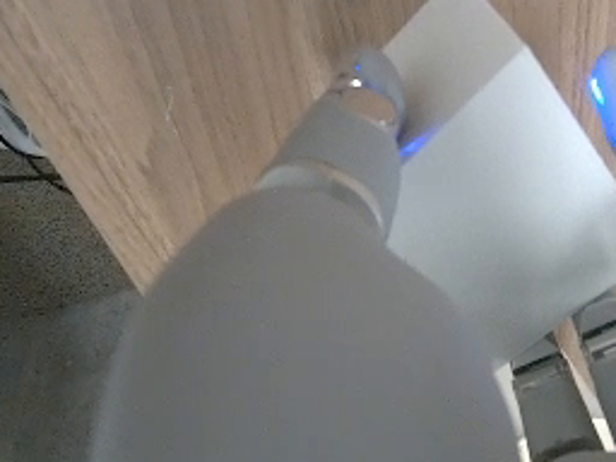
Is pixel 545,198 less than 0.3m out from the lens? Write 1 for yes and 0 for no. 1
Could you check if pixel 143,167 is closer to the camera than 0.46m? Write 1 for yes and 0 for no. 1
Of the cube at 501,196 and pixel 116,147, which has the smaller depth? the cube at 501,196
